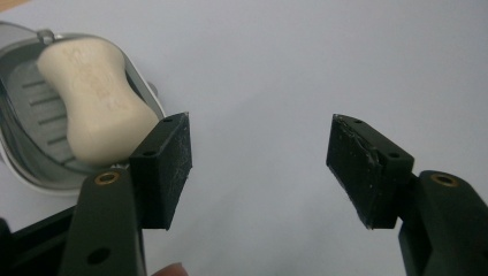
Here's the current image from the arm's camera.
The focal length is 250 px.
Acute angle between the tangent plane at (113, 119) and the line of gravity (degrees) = 82
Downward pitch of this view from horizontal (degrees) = 68
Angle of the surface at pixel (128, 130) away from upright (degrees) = 55
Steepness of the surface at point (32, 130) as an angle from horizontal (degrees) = 8
